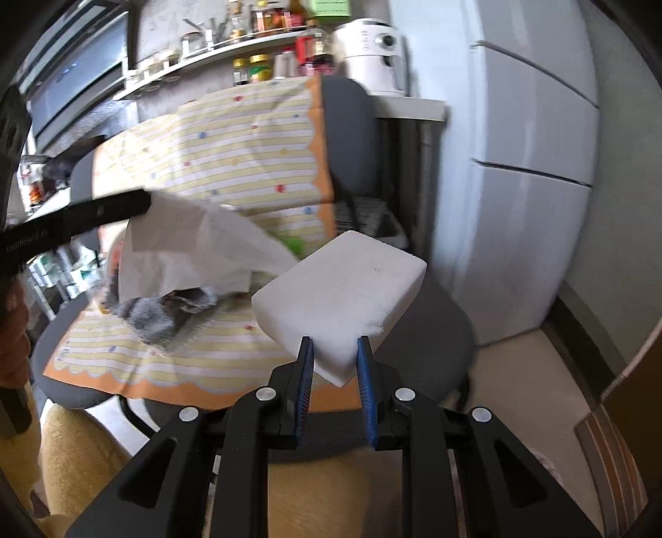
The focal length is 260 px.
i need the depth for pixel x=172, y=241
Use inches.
~6 inches

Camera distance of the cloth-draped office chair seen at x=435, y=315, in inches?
~12 inches

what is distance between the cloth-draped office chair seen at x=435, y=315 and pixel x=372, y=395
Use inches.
~10 inches

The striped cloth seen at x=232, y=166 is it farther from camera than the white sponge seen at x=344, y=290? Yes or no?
yes

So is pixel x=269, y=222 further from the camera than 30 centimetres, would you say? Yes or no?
yes

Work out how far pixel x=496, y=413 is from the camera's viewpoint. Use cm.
~56 centimetres

